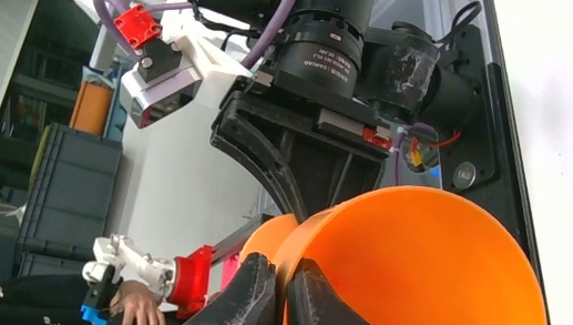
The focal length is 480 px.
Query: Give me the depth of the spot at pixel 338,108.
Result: about 27.7 cm
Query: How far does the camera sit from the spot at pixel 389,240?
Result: about 16.5 cm
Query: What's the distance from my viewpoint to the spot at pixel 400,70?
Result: about 45.7 cm
